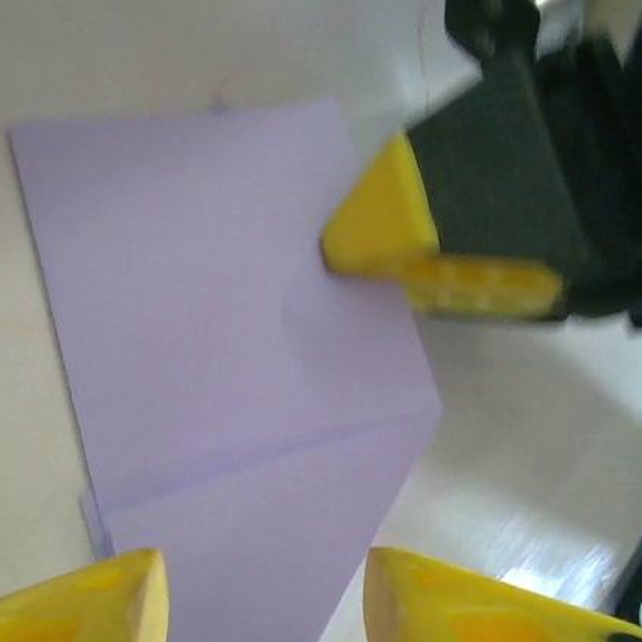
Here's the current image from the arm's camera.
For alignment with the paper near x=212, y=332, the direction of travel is left.
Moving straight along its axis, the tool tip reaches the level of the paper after 9.5 cm.
